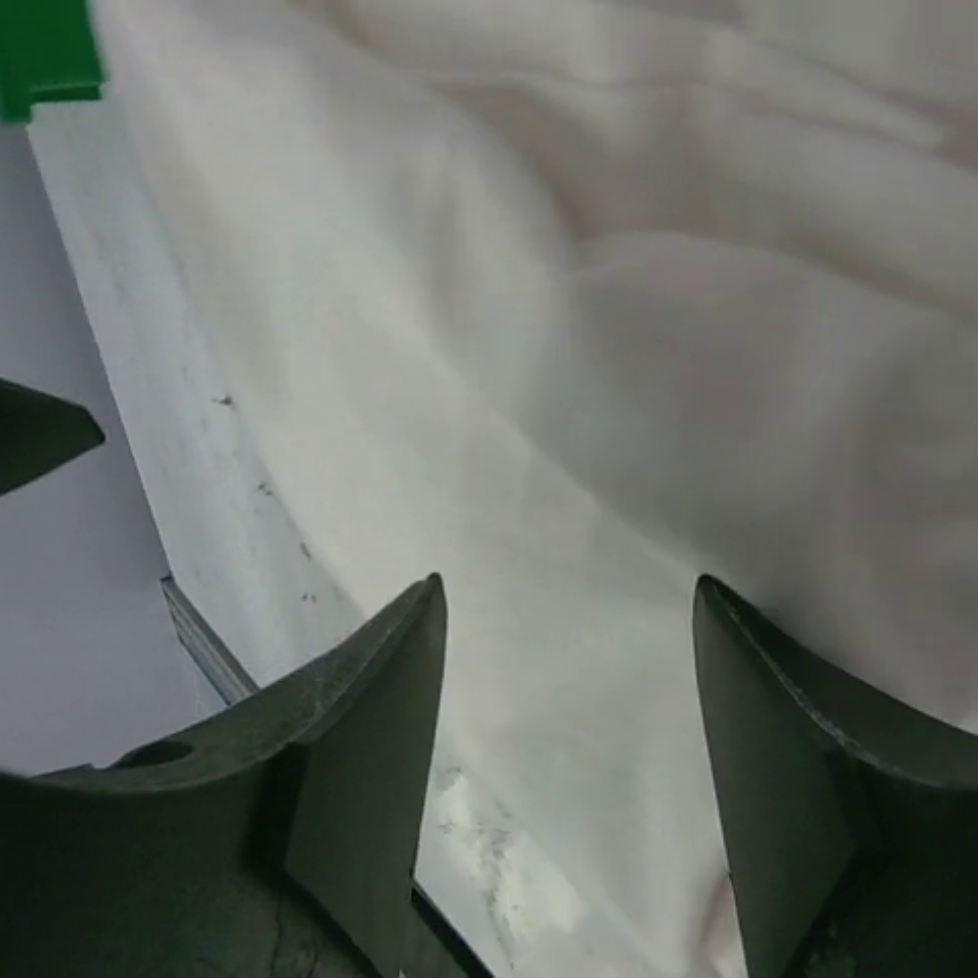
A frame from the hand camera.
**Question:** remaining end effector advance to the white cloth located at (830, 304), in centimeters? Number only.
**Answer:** 2.3

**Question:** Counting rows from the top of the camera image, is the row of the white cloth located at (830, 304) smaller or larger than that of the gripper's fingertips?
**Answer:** smaller

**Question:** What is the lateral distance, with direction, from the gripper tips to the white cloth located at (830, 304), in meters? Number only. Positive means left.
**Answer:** -0.042

